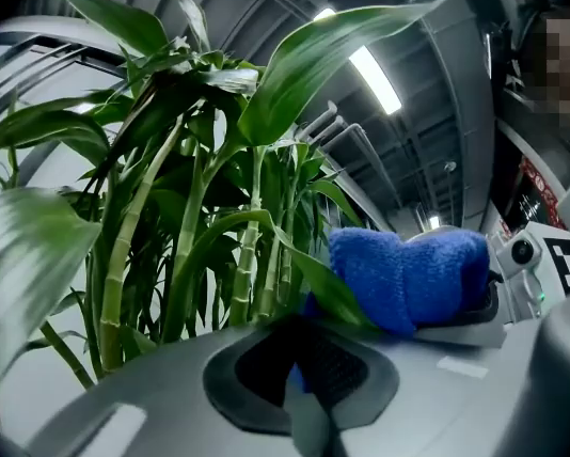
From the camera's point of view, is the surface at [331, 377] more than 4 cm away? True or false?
true

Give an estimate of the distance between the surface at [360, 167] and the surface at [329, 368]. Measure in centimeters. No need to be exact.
around 267 cm

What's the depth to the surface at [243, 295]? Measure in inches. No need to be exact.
around 5 in

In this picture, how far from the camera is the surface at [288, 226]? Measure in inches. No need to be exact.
around 10 in

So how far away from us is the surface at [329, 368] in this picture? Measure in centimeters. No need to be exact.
around 7 cm

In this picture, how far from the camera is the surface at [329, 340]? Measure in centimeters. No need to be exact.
around 7 cm

